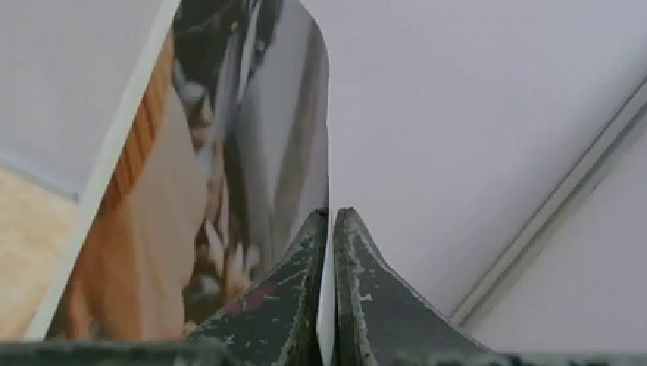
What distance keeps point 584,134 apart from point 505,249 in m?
0.192

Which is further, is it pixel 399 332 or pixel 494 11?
pixel 494 11

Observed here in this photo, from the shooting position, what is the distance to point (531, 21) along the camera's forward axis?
27.43 inches

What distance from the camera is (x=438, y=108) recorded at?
76.5 cm

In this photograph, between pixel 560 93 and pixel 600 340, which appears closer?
pixel 600 340

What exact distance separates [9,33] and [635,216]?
2.511 feet

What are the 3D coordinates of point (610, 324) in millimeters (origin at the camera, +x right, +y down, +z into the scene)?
(287, 140, 629)

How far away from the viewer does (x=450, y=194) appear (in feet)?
2.710

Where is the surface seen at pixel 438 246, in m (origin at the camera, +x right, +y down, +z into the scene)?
(0.159, 0.085, 0.870)

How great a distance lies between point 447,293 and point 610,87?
14.37 inches

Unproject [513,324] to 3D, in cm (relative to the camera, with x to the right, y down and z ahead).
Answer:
(23.8, 17.5, 79.3)

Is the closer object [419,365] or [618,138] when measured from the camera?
[419,365]

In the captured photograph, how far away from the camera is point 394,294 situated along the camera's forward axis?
0.095 metres

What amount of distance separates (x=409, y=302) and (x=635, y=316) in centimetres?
59.5

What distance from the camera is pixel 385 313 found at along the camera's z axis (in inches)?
3.42

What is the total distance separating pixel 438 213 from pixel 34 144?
0.552 metres

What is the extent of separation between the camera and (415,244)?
0.873 meters

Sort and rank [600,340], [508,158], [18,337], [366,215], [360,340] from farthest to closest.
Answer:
[366,215], [508,158], [18,337], [600,340], [360,340]

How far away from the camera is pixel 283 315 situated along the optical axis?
0.087 metres

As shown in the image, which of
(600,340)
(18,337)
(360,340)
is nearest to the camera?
(360,340)

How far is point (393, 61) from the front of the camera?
2.438 ft

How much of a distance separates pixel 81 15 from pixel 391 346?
0.783 meters

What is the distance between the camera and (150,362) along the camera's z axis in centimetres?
3.4
